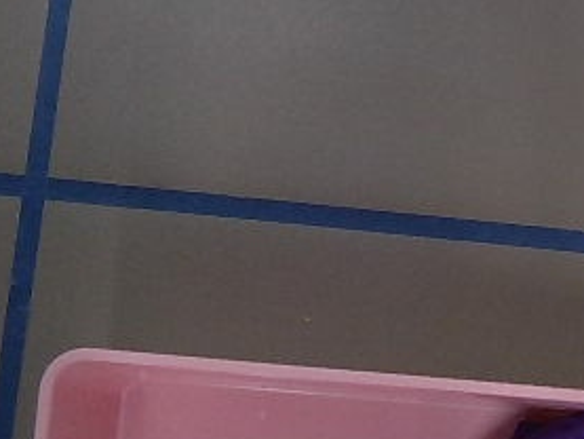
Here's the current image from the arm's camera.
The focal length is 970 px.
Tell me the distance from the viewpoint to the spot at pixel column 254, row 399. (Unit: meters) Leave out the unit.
0.430
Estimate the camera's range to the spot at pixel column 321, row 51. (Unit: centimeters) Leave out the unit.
45.6
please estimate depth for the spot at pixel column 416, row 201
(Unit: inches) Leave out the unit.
17.6
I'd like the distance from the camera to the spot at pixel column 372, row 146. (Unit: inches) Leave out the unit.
17.7
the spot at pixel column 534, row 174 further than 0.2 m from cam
yes
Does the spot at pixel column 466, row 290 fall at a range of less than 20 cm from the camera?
no
